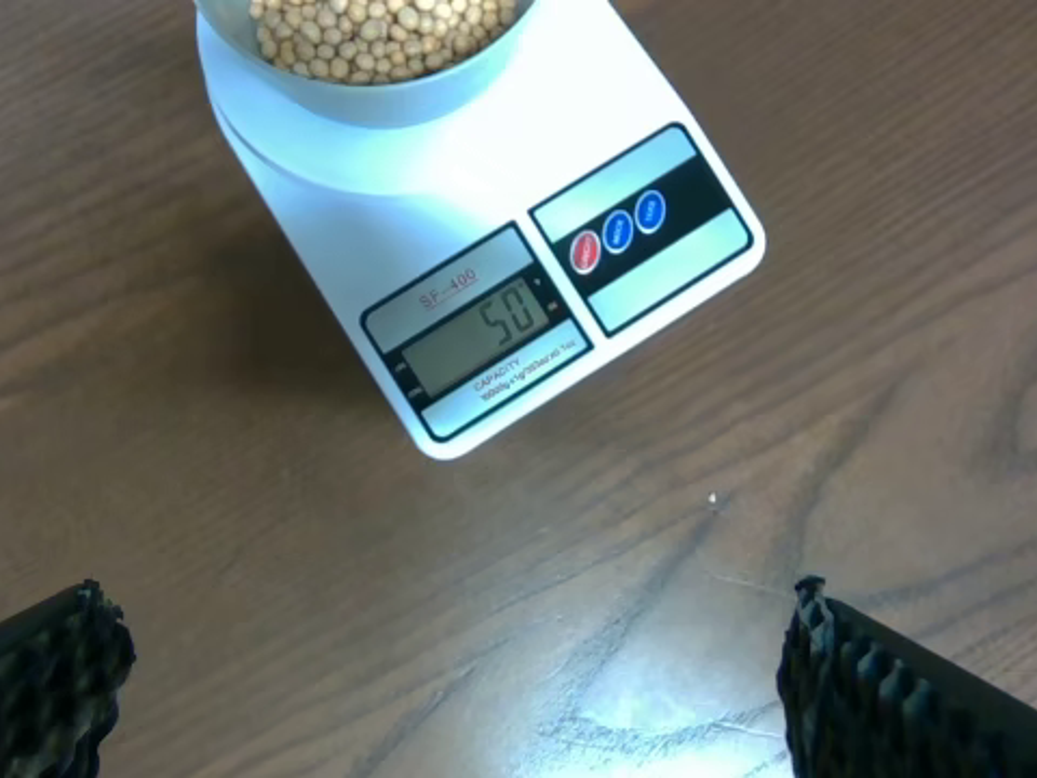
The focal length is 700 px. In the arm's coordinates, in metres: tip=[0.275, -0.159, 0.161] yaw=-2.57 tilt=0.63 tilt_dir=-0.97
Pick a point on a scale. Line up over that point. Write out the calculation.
Scale: pixel (513, 230)
Spot straight below the gripper: (465, 560)
Error right in the picture ≈ 0.017 m
Error up in the picture ≈ 0.120 m
Picture right, in the arm's axes = (cos(yaw), sin(yaw)) = (cos(-2.57), sin(-2.57)) = (-0.841, -0.541)
Picture up, in the arm's axes = (-sin(yaw), cos(yaw)) = (0.541, -0.841)
Move = error right × picture right + error up × picture up = 0.017 × (-0.841, -0.541) + 0.120 × (0.541, -0.841) = (0.051, -0.110) m
New position = tip + move = (0.275, -0.159) + (0.051, -0.110) = (0.326, -0.269) m
Distance to move = √(0.051² + (-0.110)²) = 0.121 m
Lined up before moving (within 0.02 m)? 0.121 ≥ 0.02, so no
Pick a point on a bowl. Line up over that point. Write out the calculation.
Bowl: pixel (407, 104)
Spot straight below the gripper: (465, 560)
Error right in the picture ≈ -0.018 m
Error up in the picture ≈ 0.141 m
Picture right, in the arm's axes = (cos(yaw), sin(yaw)) = (cos(-2.57), sin(-2.57)) = (-0.841, -0.541)
Picture up, in the arm's axes = (-sin(yaw), cos(yaw)) = (0.541, -0.841)
Move = error right × picture right + error up × picture up = -0.018 × (-0.841, -0.541) + 0.141 × (0.541, -0.841) = (0.091, -0.109) m
New position = tip + move = (0.275, -0.159) + (0.091, -0.109) = (0.366, -0.268) m
Distance to move = √(0.091² + (-0.109)²) = 0.142 m
Lined up before moving (within 0.02 m)? 0.142 ≥ 0.02, so no
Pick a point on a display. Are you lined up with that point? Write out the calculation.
Display: pixel (504, 316)
Spot straight below the gripper: (465, 560)
Error right in the picture ≈ 0.014 m
Error up in the picture ≈ 0.088 m
Picture right, in the arm's axes = (cos(yaw), sin(yaw)) = (cos(-2.57), sin(-2.57)) = (-0.841, -0.541)
Picture up, in the arm's axes = (-sin(yaw), cos(yaw)) = (0.541, -0.841)
Move = error right × picture right + error up × picture up = 0.014 × (-0.841, -0.541) + 0.088 × (0.541, -0.841) = (0.036, -0.082) m
New position = tip + move = (0.275, -0.159) + (0.036, -0.082) = (0.311, -0.241) m
Distance to move = √(0.036² + (-0.082)²) = 0.090 m
Lined up (within 0.02 m)? 0.090 ≥ 0.02, so no
